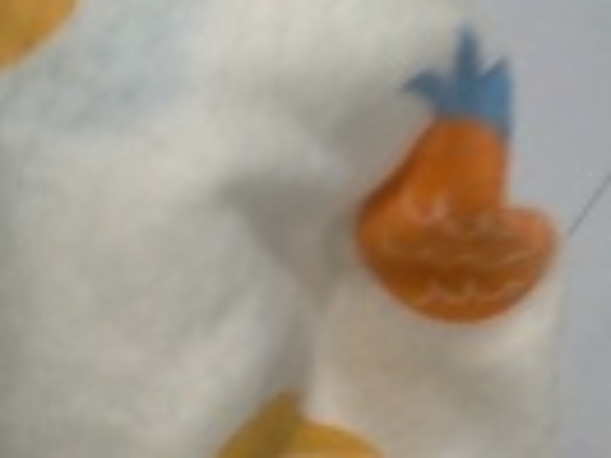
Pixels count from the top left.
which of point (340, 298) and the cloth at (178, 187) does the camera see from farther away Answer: point (340, 298)
